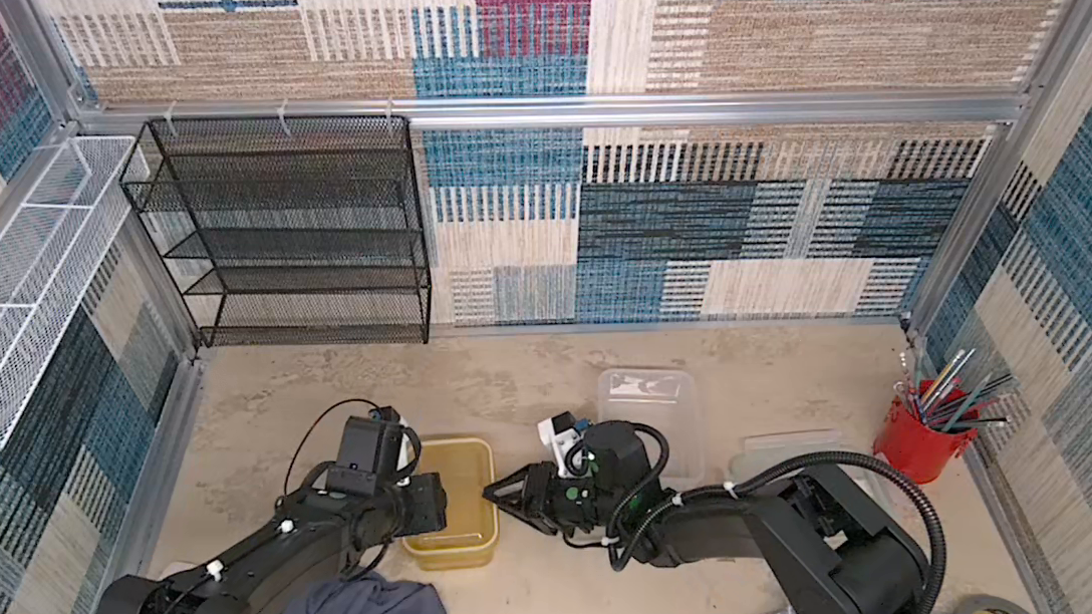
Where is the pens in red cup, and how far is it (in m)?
(951, 396), 1.001 m
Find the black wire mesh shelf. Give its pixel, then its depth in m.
(272, 229), 1.114 m
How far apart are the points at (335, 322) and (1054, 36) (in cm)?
104.1
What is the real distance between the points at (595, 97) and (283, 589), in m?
0.711
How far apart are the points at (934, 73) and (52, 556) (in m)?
1.225
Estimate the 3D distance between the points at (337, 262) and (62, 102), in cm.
39.4
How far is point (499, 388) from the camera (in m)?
1.160
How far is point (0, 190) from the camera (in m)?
0.831
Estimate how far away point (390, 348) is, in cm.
123.0
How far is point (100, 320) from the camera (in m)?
1.027
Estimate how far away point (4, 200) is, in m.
0.829
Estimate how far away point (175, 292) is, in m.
1.013
